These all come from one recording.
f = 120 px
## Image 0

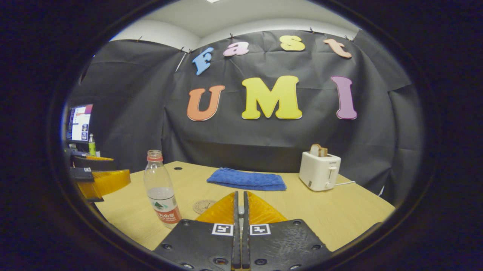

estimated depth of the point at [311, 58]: 56 cm
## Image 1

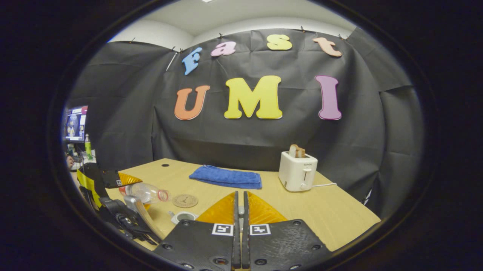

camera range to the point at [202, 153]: 79 cm
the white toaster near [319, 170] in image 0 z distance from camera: 38 cm
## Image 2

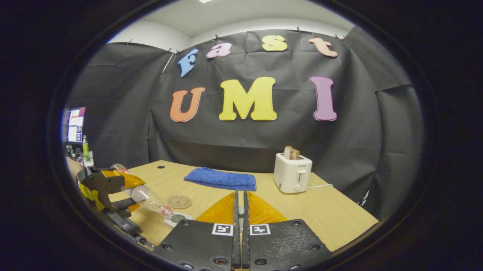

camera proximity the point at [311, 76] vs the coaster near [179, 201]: the coaster near [179, 201]
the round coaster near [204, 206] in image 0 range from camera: 32 cm
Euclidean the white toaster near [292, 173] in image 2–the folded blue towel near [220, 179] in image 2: 34 cm
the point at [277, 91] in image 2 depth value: 64 cm
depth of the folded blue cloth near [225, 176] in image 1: 56 cm
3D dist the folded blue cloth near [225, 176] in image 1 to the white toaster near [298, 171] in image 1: 34 cm
